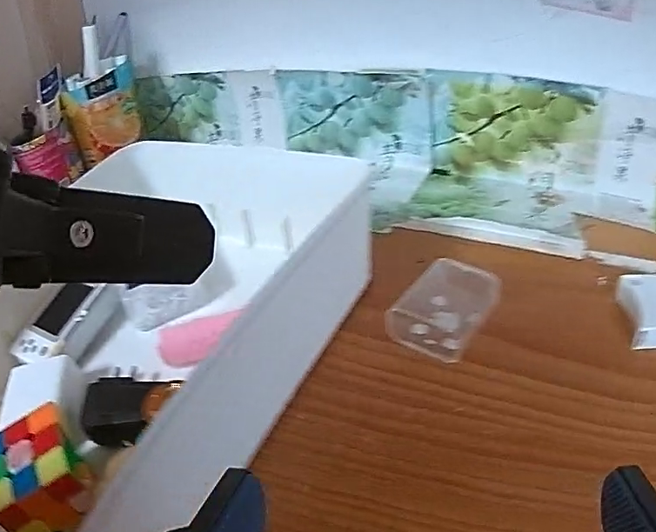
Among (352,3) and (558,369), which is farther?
(352,3)

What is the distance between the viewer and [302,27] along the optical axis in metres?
0.472

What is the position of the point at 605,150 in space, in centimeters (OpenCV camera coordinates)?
(23.1, -10.5, 41.0)

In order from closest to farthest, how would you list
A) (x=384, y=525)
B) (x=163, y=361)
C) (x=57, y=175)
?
(x=384, y=525)
(x=163, y=361)
(x=57, y=175)

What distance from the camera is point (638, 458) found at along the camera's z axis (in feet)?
0.784

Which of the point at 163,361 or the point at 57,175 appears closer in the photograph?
the point at 163,361

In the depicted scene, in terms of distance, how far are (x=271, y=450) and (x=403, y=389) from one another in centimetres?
8.4

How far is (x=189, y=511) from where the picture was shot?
0.742 ft

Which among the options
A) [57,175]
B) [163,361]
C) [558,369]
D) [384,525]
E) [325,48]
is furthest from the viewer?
[57,175]

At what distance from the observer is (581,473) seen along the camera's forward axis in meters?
0.240

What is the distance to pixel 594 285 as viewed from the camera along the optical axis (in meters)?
0.349

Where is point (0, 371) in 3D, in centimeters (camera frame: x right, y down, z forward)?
(-25.7, 7.0, 35.4)

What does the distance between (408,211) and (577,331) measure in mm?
184

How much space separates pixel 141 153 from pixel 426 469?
0.349 metres

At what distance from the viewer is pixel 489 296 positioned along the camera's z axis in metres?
0.353

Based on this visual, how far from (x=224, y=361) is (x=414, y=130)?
326mm

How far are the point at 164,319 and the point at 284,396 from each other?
0.437 feet

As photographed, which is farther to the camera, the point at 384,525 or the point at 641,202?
the point at 641,202

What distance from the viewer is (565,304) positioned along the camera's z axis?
338 millimetres

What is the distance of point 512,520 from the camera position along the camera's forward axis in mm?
229

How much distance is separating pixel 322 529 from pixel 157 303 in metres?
0.203

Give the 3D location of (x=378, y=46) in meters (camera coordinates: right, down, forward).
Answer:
(0.037, -0.197, 0.452)

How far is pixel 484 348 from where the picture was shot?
320 millimetres
